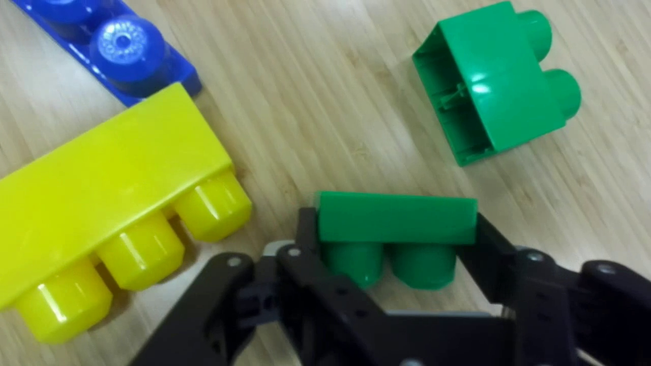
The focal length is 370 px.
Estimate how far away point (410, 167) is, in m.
0.18
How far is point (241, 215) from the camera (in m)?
0.15
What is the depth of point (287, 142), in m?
0.18
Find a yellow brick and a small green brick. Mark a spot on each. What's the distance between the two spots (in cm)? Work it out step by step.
Yellow brick: at (117, 168), depth ~ 13.5 cm
Small green brick: at (396, 218), depth ~ 14.6 cm
Offset across the image ~ 10.5 cm
Depth offset = 14.6 - 13.5 = 1.1 cm
Straight-line distance = sqrt(offset across the image**2 + depth offset**2) = sqrt(10.5**2 + 1.1**2) = 10.6 cm
